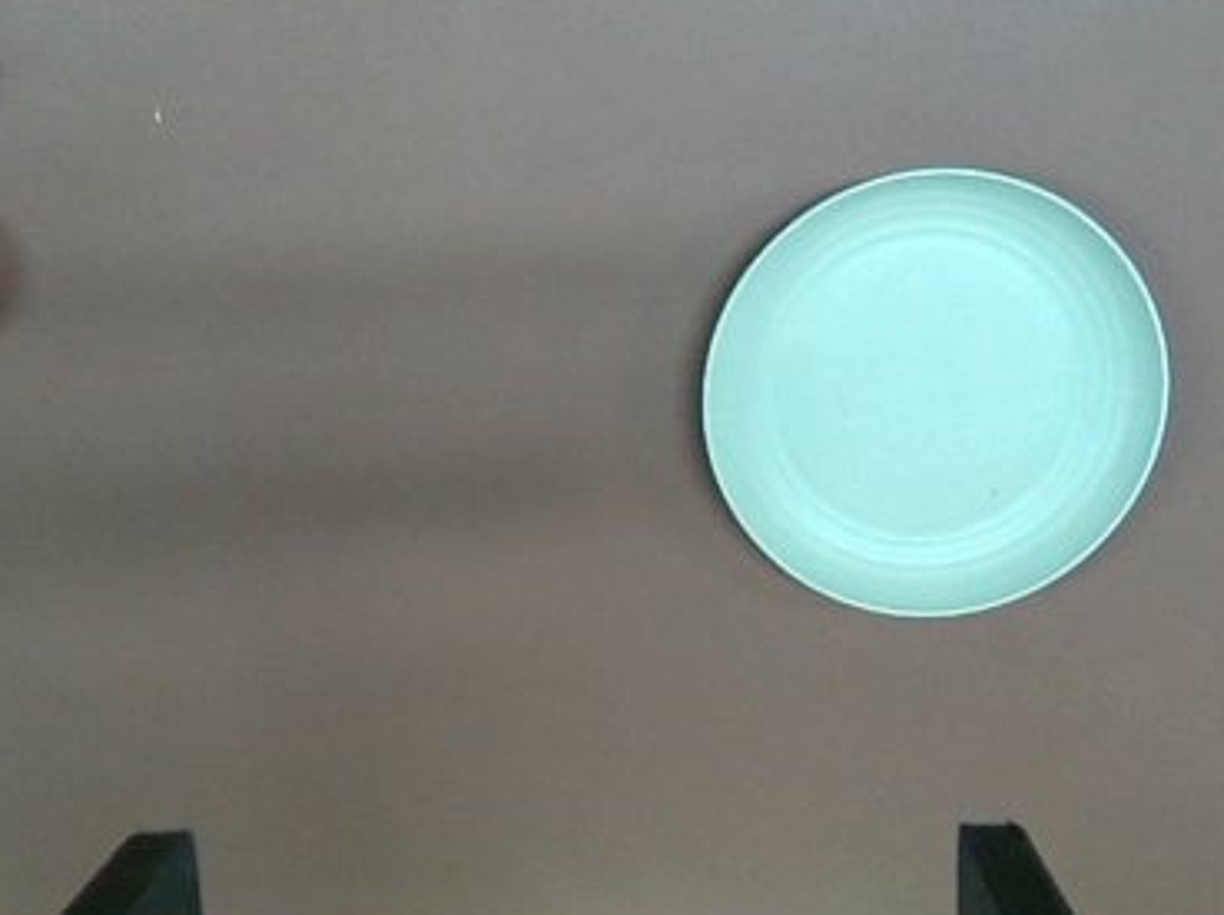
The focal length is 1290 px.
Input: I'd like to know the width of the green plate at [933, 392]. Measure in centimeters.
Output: Around 22 centimeters across.
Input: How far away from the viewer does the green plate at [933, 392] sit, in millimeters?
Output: Roughly 640 millimeters.
